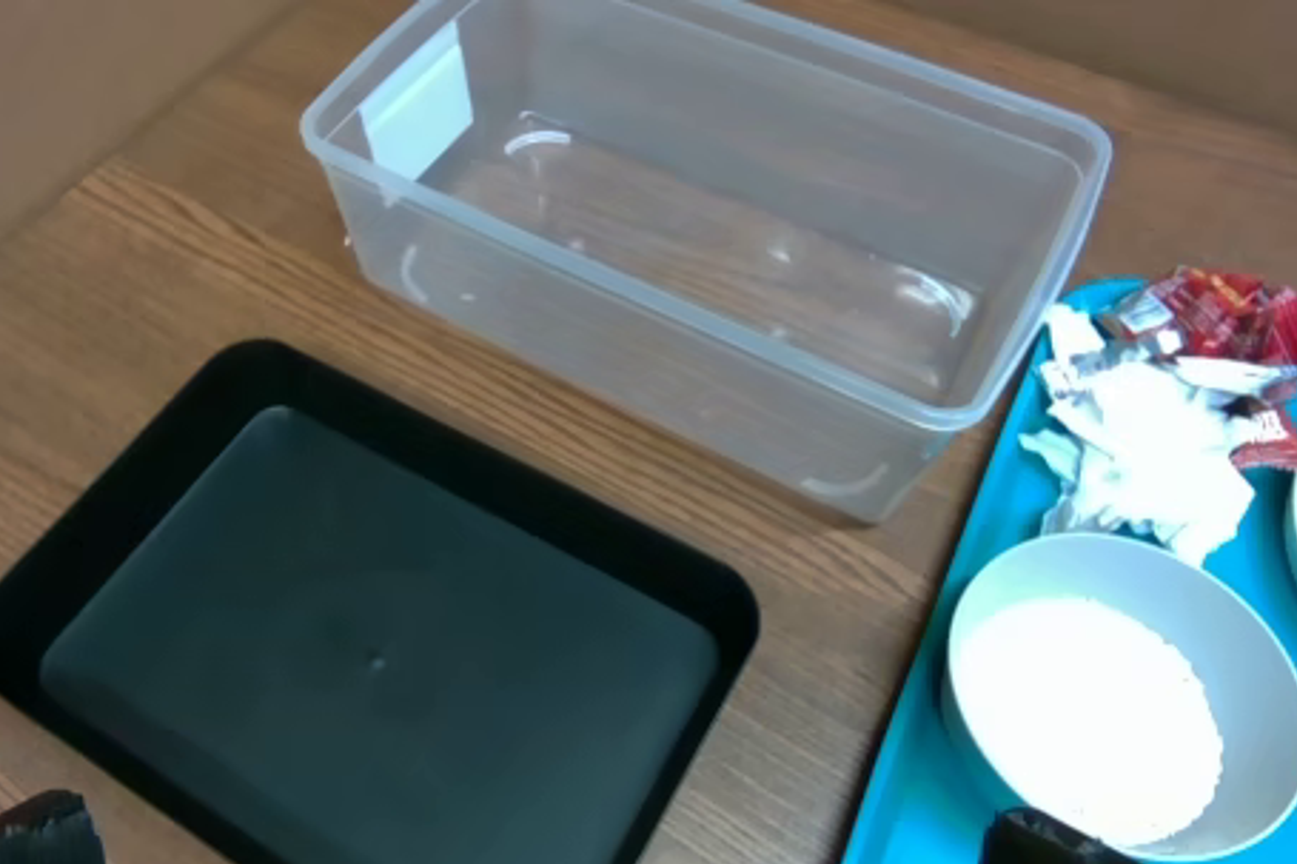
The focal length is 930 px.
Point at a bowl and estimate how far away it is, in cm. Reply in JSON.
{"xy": [1104, 568], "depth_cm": 36.0}
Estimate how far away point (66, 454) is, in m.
0.447
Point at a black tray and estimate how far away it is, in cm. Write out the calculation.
Pixel: (389, 657)
Edge pixels: (67, 512), (653, 825)
Apparent size = √((653 − 67)² + (825 − 512)²) = 664 px
True size ≈ 27.1 cm
Distance = focal length × true size / apparent size = 930 × 27.1 / 664 = 38.0 cm
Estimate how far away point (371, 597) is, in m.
0.403
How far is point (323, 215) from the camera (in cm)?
52.0
